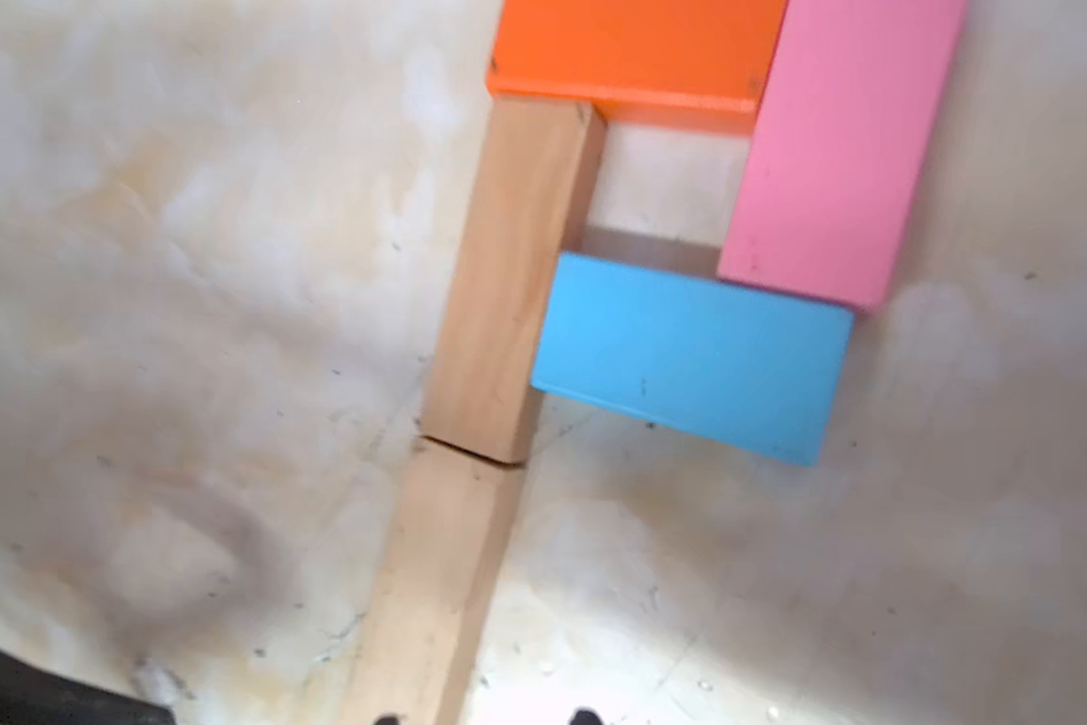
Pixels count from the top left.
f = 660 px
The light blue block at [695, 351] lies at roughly 5 in from the camera.
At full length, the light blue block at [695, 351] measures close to 2 in.
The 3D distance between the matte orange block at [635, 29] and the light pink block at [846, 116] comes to 2 in.
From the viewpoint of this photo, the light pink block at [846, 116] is 5 in away.
